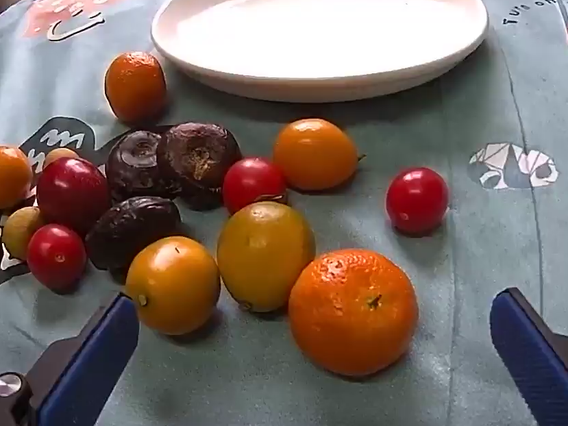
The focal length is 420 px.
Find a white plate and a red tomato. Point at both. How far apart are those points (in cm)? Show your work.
White plate: pixel (320, 24), depth ≈ 33.0 cm
Red tomato: pixel (416, 201), depth ≈ 17.5 cm
Difference across the image ≈ 13.9 cm
Depth difference = 33.0 − 17.5 = 15.5 cm
Total distance = √(difference across the image² + depth difference²) = √(13.9² + 15.5²) = 20.8 cm
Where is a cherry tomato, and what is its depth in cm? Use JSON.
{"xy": [54, 253], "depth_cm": 16.0}
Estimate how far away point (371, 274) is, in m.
0.136
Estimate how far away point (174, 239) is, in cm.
15.4
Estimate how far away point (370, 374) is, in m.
0.139
